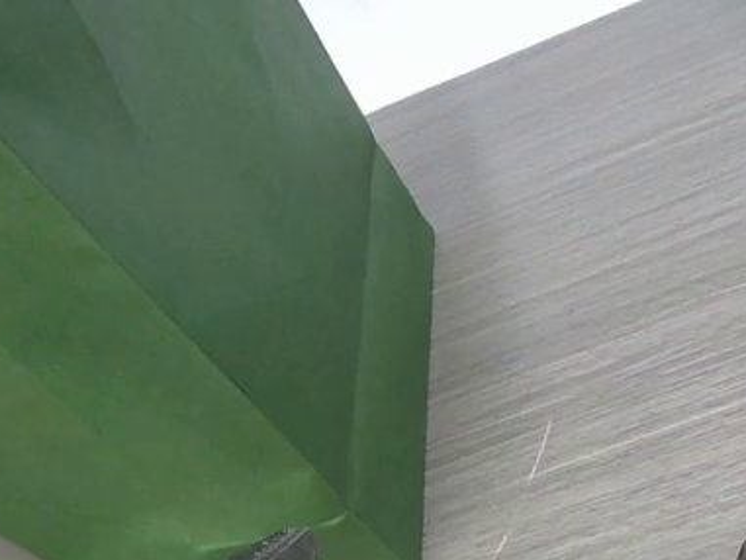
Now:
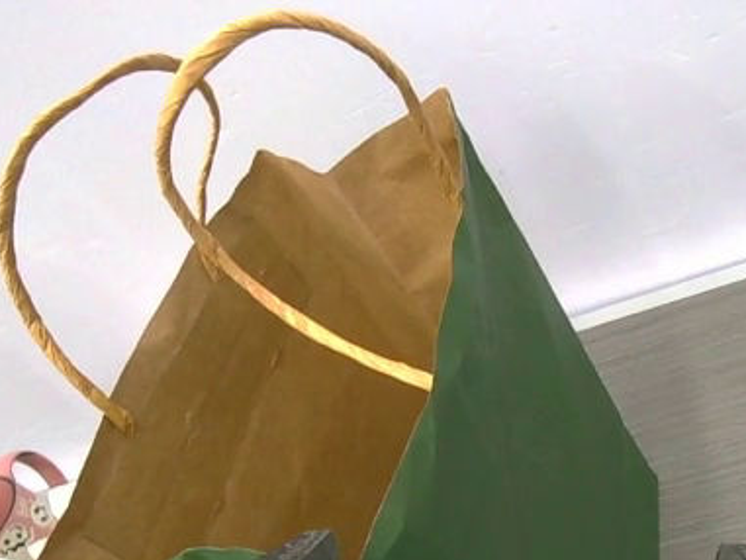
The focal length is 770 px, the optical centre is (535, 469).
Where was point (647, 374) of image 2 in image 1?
[427, 142]
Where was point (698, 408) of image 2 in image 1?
[481, 161]
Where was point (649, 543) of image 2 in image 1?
[410, 270]
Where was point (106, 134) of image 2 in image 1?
out of view
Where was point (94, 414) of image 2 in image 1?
out of view
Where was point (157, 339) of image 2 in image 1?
out of view
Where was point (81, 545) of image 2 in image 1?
out of view
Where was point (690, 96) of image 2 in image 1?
out of view
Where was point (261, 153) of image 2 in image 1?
out of view
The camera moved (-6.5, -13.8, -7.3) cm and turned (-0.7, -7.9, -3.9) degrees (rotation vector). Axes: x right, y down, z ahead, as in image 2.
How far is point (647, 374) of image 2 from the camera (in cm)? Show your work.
Match in image 1: (427, 142)
Lens distortion: small
With the camera's turn undone = (427, 142) rotated by (0.7, 7.9, 3.9) degrees = (556, 130)
Parallax in y = 130 - 374 = -244 px
Pixels from centre = 130 - 469 = -339 px
Depth = (focal length * move down - pixels from centre * move ahead) / parallax = (770 * (-13.8) - (-339) * (-7.3)) / (-244) = (-10626 - 2474.7) / (-244) = -13100.7 / (-244) = 53.7 cm
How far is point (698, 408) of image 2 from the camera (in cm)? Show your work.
Match in image 1: (481, 161)
Lens distortion: small
With the camera's turn undone = (481, 161) rotated by (0.7, 7.9, 3.9) degrees = (609, 150)
Parallax in y = 150 - 408 = -258 px
Pixels from centre = 150 - 469 = -319 px
Depth = (focal length * move down - pixels from centre * move ahead) / parallax = (770 * (-13.8) - (-319) * (-7.3)) / (-258) = (-10626 - 2328.7) / (-258) = -12954.7 / (-258) = 50.2 cm
